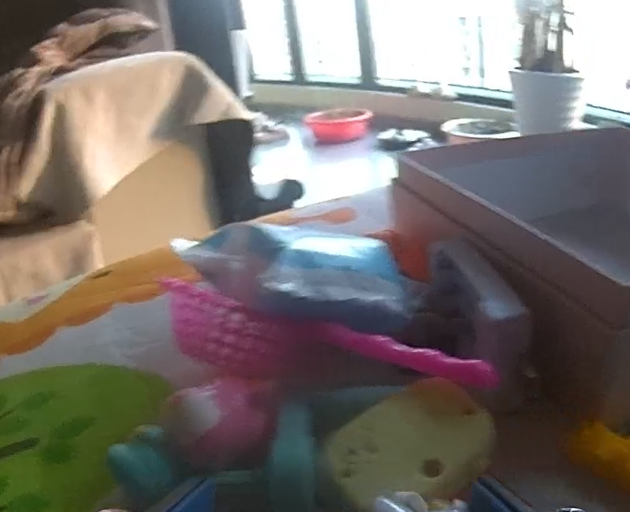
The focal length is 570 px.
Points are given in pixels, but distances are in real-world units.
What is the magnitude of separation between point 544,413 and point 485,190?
182 mm

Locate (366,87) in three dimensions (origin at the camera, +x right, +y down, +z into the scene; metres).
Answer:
(0.285, -0.984, 3.186)

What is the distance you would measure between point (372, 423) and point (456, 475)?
35mm

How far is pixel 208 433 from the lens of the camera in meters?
0.18

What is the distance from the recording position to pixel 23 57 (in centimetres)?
91.7

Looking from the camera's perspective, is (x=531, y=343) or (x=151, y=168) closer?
(x=531, y=343)

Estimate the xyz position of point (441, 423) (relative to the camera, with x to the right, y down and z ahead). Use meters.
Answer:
(0.042, 0.055, 0.180)

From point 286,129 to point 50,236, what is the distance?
2.46 meters

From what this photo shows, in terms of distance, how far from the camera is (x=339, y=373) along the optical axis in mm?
218

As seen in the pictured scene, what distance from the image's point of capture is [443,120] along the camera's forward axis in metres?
2.70

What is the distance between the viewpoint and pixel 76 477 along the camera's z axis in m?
0.21

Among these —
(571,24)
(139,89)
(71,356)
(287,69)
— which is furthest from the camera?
(287,69)

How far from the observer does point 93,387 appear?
272mm

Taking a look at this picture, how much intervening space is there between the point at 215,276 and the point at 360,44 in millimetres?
3183

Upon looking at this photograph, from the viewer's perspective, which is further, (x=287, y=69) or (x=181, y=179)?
(x=287, y=69)

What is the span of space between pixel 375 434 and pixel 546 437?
0.08m

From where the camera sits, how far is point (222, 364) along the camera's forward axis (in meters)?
0.23

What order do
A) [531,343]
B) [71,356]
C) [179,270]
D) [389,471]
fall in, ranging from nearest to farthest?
[389,471] → [531,343] → [71,356] → [179,270]

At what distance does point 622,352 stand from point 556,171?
22.1 centimetres

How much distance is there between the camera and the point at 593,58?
2.02m

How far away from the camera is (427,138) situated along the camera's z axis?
8.220 ft

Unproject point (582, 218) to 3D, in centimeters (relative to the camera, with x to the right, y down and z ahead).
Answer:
(19.2, -3.2, 37.9)
